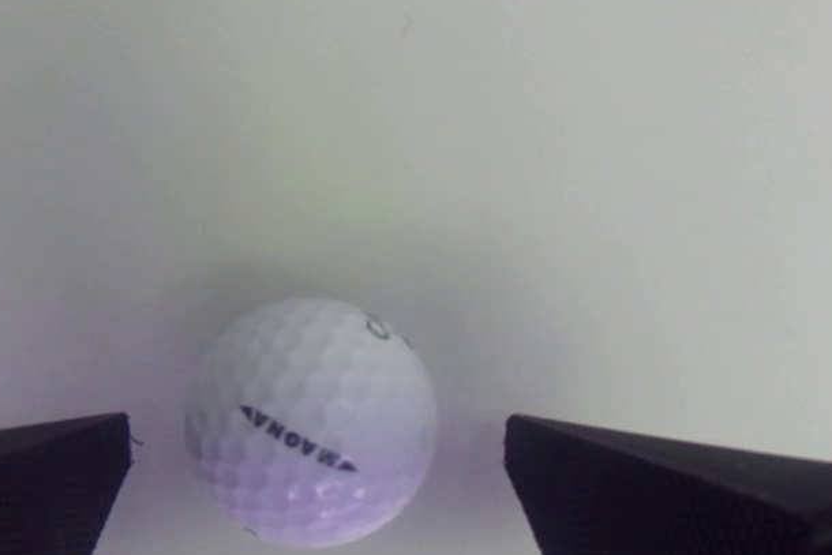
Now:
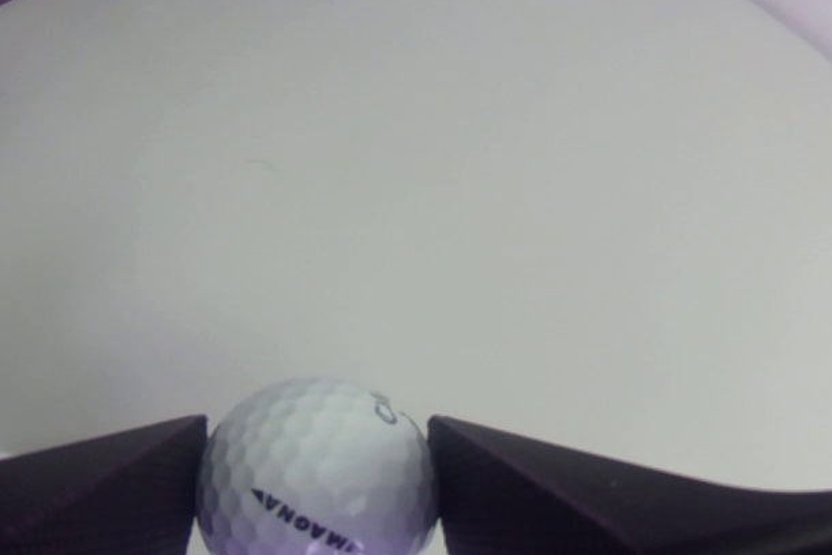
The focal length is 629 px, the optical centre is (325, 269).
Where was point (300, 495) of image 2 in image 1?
moved
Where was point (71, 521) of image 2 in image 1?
on the gripper
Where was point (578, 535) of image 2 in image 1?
on the gripper
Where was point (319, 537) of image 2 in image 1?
moved
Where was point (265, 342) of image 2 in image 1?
out of view
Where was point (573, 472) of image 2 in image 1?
on the gripper
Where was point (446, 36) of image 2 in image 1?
out of view
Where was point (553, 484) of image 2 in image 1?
on the gripper
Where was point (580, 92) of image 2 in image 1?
out of view
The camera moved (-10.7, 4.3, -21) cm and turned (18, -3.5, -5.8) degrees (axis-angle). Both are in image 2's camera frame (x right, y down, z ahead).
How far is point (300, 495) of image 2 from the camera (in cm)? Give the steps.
In image 1: it moved, so can't triangulate
Depth by eye ~ 11.3 cm
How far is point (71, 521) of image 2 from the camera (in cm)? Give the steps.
In image 1: it moves with the camera, so can't triangulate
Depth by eye ~ 7.1 cm
